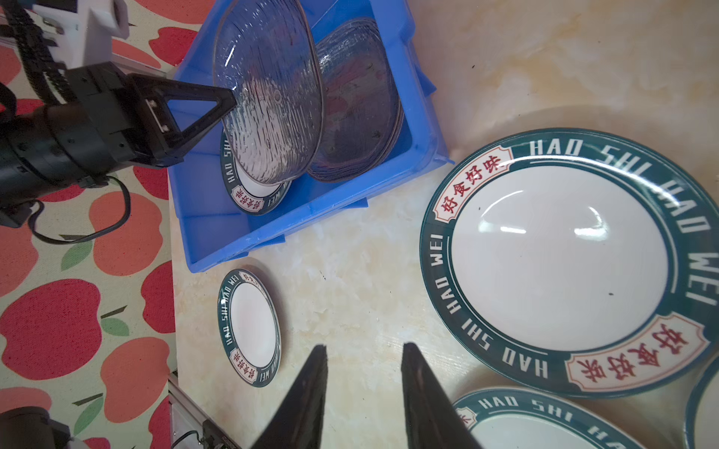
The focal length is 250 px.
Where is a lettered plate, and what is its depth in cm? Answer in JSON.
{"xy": [570, 240], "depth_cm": 18.3}
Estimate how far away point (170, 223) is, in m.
0.676
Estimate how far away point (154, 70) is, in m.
0.609
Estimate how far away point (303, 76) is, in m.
0.196
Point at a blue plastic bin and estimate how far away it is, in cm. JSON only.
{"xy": [223, 232], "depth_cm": 37.5}
